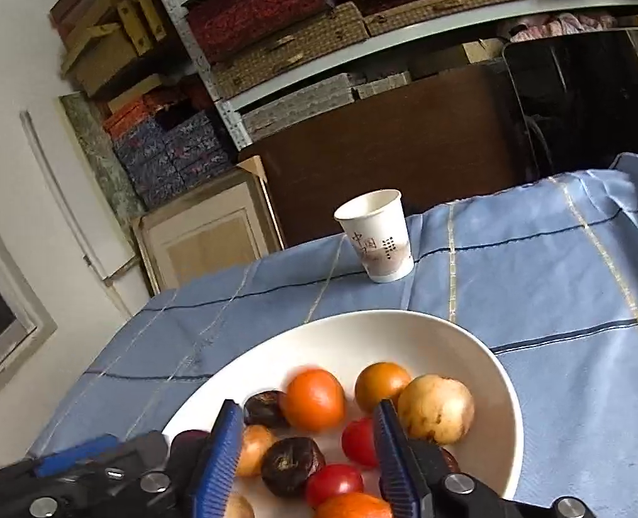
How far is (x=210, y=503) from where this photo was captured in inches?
2.82

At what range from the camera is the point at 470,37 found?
1048 millimetres

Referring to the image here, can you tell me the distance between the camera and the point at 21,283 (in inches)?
43.97

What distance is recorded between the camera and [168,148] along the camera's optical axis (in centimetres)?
148.6

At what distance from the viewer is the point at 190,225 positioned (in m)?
1.433

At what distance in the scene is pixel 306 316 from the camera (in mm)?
421

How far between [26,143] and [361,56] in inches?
50.74

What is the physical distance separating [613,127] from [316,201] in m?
0.989

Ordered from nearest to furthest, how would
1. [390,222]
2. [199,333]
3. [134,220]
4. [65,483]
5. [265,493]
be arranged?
[65,483] → [265,493] → [390,222] → [199,333] → [134,220]

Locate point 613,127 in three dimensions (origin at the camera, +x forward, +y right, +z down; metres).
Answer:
(0.823, 0.828, -0.408)

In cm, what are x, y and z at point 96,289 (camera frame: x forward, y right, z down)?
(138.4, -89.8, 9.9)

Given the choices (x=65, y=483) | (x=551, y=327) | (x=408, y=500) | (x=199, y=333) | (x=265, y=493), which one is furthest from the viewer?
(x=199, y=333)

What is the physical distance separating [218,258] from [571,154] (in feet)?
4.084

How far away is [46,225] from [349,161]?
3.773 feet

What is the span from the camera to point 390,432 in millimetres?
97

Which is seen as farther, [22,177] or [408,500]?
[22,177]

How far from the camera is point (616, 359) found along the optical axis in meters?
0.198

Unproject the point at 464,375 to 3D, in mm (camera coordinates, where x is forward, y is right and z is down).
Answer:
(228, 93, 72)

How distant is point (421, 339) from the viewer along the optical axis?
0.270 meters

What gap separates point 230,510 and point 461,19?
125.5 cm

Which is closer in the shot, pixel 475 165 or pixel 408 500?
pixel 408 500

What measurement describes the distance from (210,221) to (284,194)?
0.978 ft

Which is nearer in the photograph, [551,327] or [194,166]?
[551,327]
